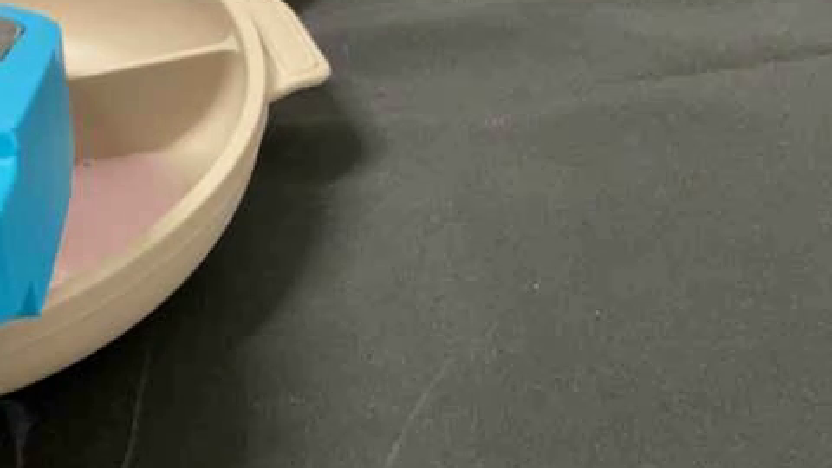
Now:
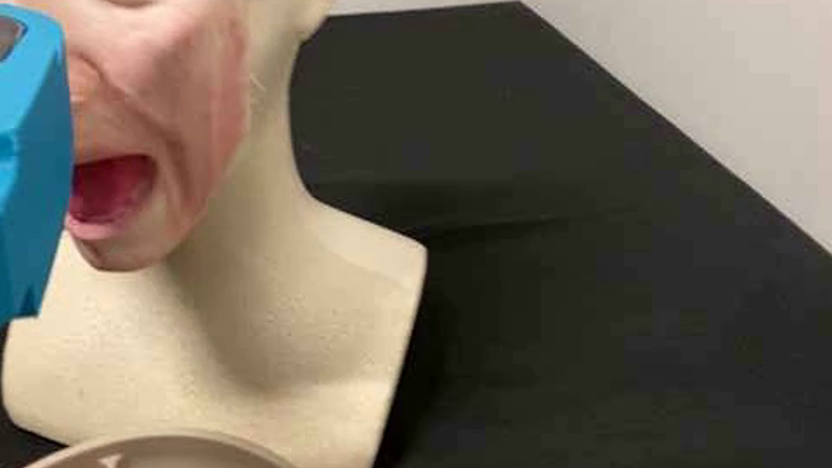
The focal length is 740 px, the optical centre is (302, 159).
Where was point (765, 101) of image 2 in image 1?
out of view
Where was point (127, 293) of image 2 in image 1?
out of view
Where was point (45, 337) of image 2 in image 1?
out of view
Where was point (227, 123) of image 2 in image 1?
out of view
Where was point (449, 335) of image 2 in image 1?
out of view
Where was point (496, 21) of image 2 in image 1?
out of view
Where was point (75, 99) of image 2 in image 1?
out of view
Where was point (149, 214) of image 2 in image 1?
out of view
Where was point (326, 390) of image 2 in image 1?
out of view
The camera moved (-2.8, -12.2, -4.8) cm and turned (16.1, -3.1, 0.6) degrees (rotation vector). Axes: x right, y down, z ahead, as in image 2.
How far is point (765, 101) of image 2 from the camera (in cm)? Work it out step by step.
In image 1: out of view, so can't triangulate
Estimated depth ≈ 51.7 cm
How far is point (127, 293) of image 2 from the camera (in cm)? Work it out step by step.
In image 1: out of view, so can't triangulate
Estimated depth ≈ 37.1 cm
